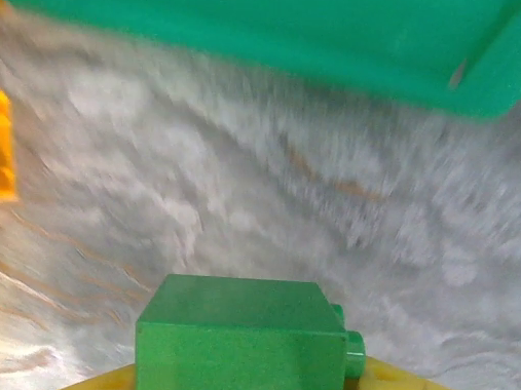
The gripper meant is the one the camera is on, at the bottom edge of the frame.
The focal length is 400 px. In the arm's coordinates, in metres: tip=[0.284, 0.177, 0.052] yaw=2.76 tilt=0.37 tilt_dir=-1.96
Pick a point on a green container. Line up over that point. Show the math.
Green container: pixel (319, 37)
Where the gripper would land: (242, 383)
Gap right in the picture ≈ 0.018 m
Gap up in the picture ≈ 0.078 m
Picture right, in the arm's axes = (cos(yaw), sin(yaw)) = (cos(2.76), sin(2.76)) = (-0.928, 0.372)
Picture up, in the arm's axes = (-sin(yaw), cos(yaw)) = (-0.372, -0.928)
Move = gap right × picture right + gap up × picture up = 0.018 × (-0.928, 0.372) + 0.078 × (-0.372, -0.928) = (-0.046, -0.066) m
New position = tip + move = (0.284, 0.177) + (-0.046, -0.066) = (0.238, 0.111) m
Length of the move = √((-0.046)² + (-0.066)²) = 0.080 m
Already lined up (within 0.02 m)? 0.080 ≥ 0.02, so no
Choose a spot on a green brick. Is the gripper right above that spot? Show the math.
Green brick: pixel (234, 369)
Where the gripper would land: (242, 383)
Gap right in the picture ≈ -0.002 m
Gap up in the picture ≈ 0.012 m
Picture right, in the arm's axes = (cos(yaw), sin(yaw)) = (cos(2.76), sin(2.76)) = (-0.928, 0.372)
Picture up, in the arm's axes = (-sin(yaw), cos(yaw)) = (-0.372, -0.928)
Move = gap right × picture right + gap up × picture up = -0.002 × (-0.928, 0.372) + 0.012 × (-0.372, -0.928) = (-0.003, -0.012) m
New position = tip + move = (0.284, 0.177) + (-0.003, -0.012) = (0.281, 0.165) m
Length of the move = √((-0.003)² + (-0.012)²) = 0.012 m
Lined up (within 0.02 m)? 0.012 < 0.02, so yes
